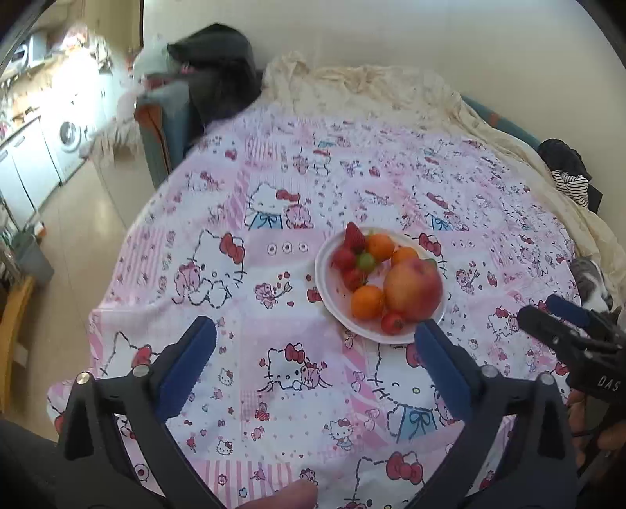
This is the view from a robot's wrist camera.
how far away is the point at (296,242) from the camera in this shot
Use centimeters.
About 35.4 centimeters.
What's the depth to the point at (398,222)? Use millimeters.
About 418 millimeters.
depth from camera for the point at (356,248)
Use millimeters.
About 347 millimeters.
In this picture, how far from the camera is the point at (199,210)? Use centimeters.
About 34.5 centimeters.
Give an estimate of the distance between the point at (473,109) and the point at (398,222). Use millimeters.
About 1247 millimeters.
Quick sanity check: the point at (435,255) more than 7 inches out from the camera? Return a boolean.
True
